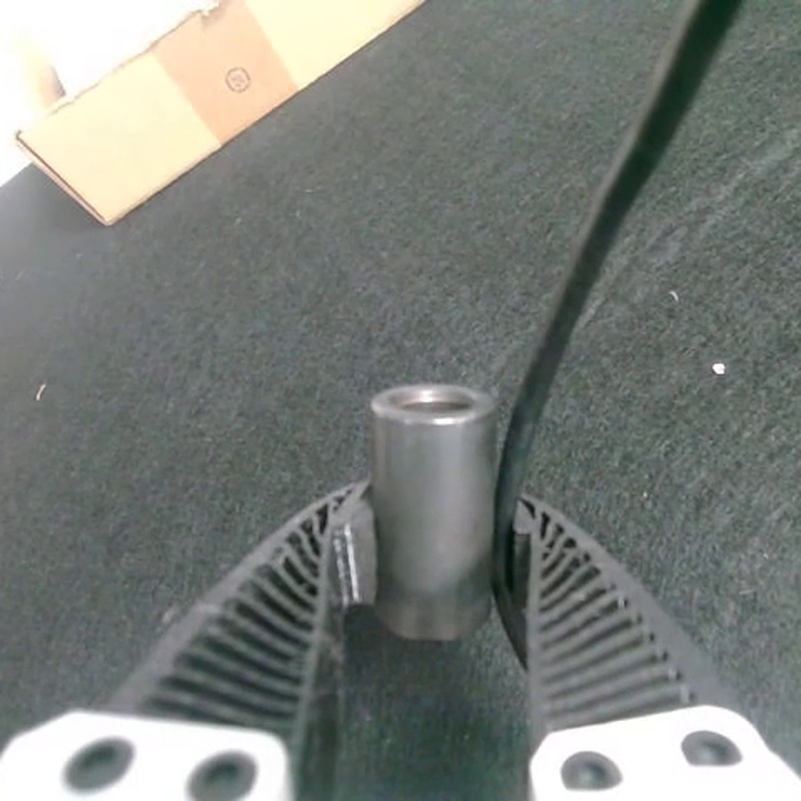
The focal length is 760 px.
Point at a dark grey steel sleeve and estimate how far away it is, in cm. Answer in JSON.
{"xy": [431, 474], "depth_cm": 11.3}
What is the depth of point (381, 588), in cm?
12.2
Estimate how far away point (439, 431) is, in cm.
11.2
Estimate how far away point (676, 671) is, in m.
0.086
